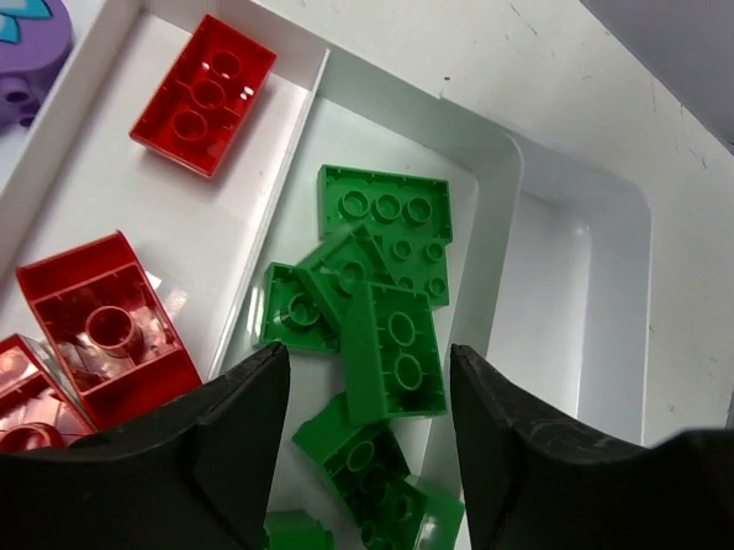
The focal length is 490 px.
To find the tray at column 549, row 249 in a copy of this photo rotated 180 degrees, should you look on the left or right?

left

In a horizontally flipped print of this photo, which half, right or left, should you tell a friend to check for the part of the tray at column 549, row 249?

left

